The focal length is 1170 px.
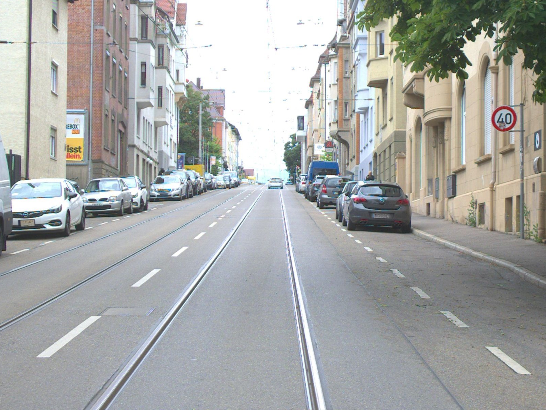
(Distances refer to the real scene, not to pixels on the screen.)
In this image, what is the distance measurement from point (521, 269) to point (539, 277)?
1332 millimetres

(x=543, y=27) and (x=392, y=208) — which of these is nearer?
(x=543, y=27)

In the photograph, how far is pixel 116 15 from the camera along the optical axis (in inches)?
2605

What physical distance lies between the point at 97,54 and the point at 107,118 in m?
3.53

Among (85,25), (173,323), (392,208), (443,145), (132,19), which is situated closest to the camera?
(173,323)

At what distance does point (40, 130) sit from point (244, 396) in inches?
1494

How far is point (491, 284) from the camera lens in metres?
17.6

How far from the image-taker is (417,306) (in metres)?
14.3

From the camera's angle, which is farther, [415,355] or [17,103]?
[17,103]

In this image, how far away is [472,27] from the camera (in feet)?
49.6

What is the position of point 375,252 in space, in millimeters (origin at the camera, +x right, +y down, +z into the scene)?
(2058, 951, 23563)

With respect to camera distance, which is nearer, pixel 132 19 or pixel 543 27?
pixel 543 27

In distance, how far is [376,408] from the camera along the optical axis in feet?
26.0

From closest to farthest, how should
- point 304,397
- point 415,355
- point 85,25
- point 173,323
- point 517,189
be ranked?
point 304,397, point 415,355, point 173,323, point 517,189, point 85,25

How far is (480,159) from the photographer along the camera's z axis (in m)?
33.5

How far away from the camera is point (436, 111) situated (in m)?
38.6

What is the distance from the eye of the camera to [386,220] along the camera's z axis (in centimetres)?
3283

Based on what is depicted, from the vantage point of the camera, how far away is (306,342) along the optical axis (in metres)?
11.0

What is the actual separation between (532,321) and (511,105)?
649 inches

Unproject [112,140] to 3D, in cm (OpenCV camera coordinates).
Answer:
(-873, -349, 6382)

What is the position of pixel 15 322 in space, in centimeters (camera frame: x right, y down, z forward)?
(-270, 122, 1230)

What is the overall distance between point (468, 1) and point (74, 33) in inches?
1554

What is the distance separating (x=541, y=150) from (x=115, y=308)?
1443 cm
